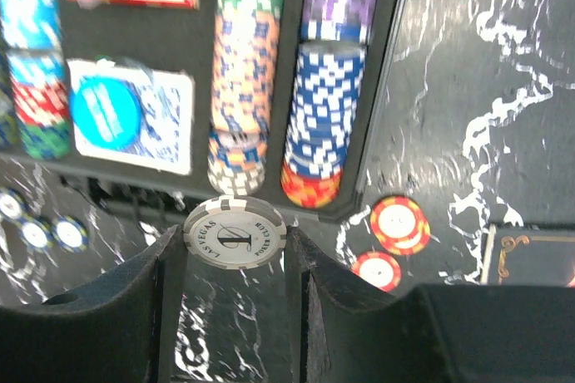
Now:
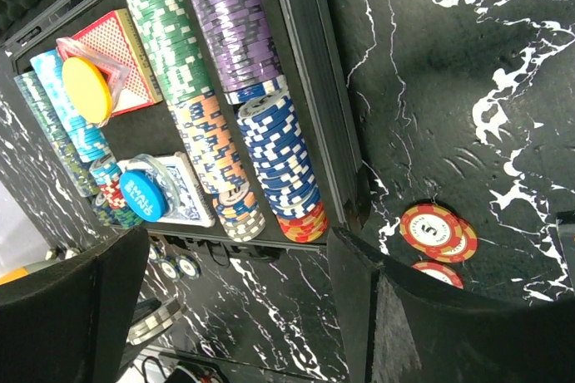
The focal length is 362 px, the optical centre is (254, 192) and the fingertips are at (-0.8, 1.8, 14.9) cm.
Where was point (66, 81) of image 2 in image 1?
out of view
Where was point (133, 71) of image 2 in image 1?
out of view
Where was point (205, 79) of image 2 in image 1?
out of view
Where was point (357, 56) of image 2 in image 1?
[397, 53]
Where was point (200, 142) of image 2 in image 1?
[248, 66]
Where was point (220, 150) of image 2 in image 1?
[263, 85]
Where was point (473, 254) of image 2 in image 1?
[422, 248]
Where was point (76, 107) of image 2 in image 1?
out of view
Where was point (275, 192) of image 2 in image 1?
[311, 145]
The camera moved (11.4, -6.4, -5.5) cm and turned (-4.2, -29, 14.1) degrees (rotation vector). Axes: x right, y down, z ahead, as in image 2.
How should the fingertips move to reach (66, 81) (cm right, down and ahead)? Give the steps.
Match in image 1: out of view, so can't triangulate
Depth ≈ 27.7 cm
Right of the camera ≈ -14.5 cm
Down from the camera ≈ -8.6 cm
Offset = (right, down, depth) - fingertips = (-14.5, -8.6, 27.7) - (-0.8, 1.8, 14.9) = (-13.7, -10.4, 12.8) cm
Is that point where the fingertips would close? no
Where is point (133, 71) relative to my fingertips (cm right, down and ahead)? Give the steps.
Match in image 1: out of view, so can't triangulate
Depth ≈ 25.3 cm
Right of the camera = (x - centre x) * depth / focal length = (133 - 254) * 25.3 / 362 = -8.5 cm
Down from the camera = (y - centre y) * depth / focal length = (71 - 192) * 25.3 / 362 = -8.5 cm
Offset = (right, down, depth) - fingertips = (-8.5, -8.5, 25.3) - (-0.8, 1.8, 14.9) = (-7.7, -10.3, 10.4) cm
Is that point where the fingertips would close? no
